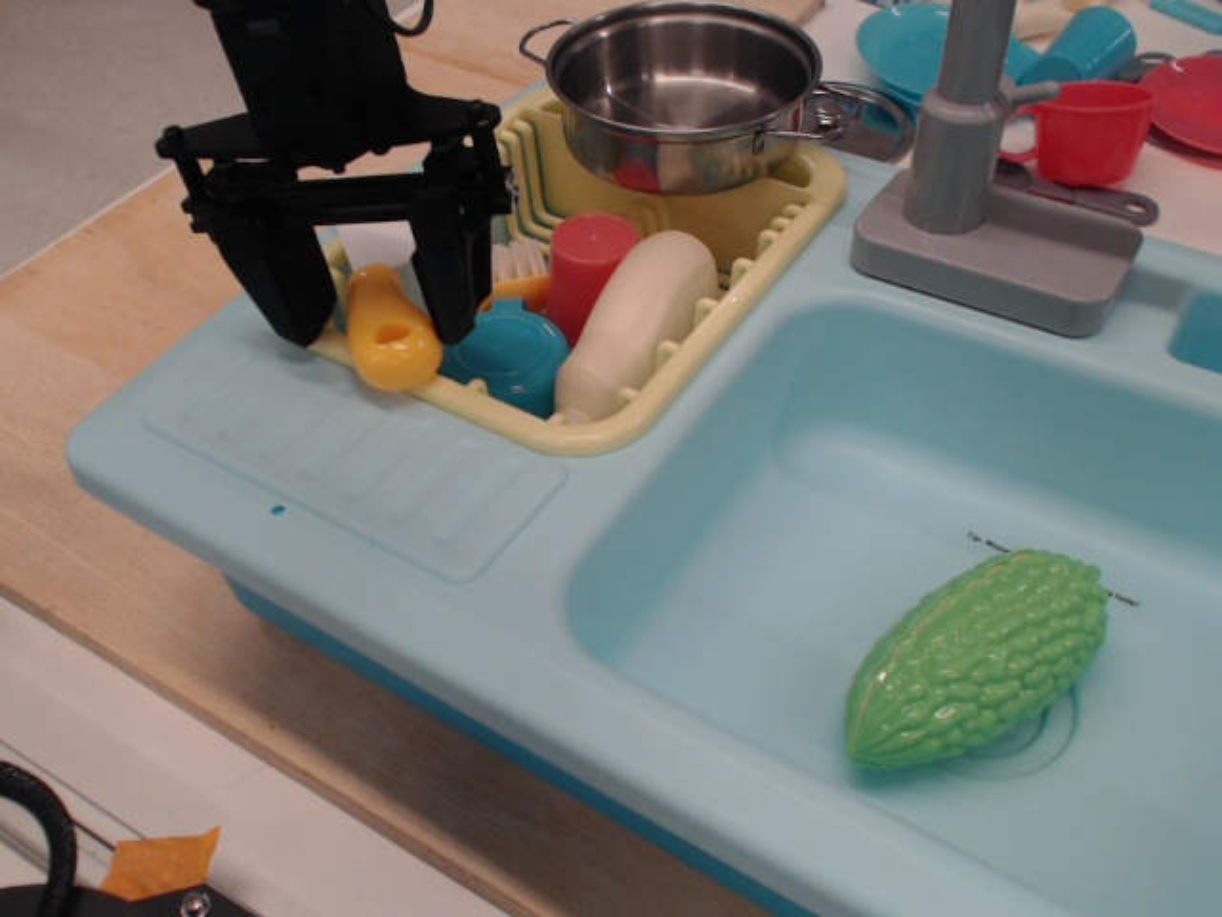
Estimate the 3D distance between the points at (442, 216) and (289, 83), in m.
0.051
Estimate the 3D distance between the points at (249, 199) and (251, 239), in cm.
1.2
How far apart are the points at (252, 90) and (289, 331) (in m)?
0.078
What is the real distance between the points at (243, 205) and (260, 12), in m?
0.061
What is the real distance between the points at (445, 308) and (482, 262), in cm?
2.3
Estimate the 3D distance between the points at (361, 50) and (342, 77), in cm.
1.5
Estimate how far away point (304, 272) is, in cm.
35.9
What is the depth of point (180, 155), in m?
0.328
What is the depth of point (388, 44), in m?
0.328
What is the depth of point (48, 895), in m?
0.269
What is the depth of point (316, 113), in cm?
30.5
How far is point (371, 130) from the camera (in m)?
0.313
